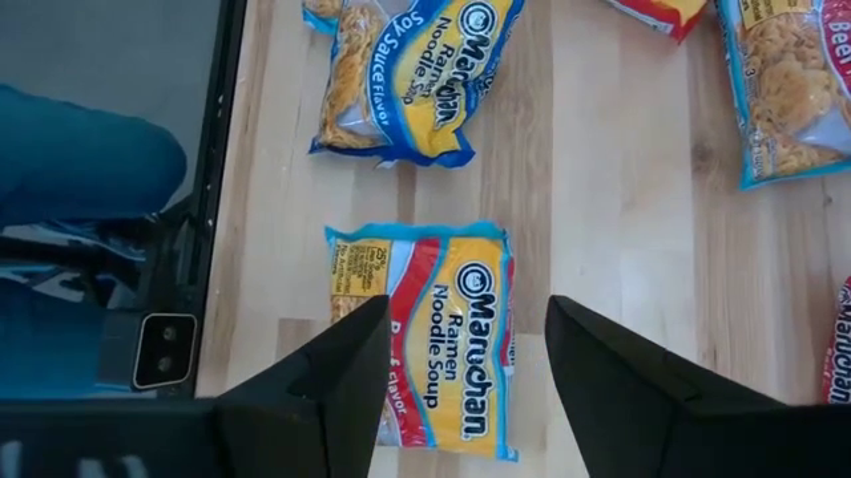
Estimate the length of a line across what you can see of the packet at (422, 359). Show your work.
True size ~ 12.7 cm
Endpoints: (419, 225), (424, 446)
Size in the image = sqrt((424 - 419)**2 + (446 - 225)**2) = 221 px
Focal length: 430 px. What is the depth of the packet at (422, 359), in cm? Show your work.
Depth = focal length * true size / size in the image = 430 * 12.7 / 221 = 24.7 cm
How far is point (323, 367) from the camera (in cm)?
6.8
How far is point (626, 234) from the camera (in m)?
0.271
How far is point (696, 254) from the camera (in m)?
0.264
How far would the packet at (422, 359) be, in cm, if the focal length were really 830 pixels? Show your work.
Depth = focal length * true size / size in the image = 830 * 12.7 / 221 = 47.7 cm
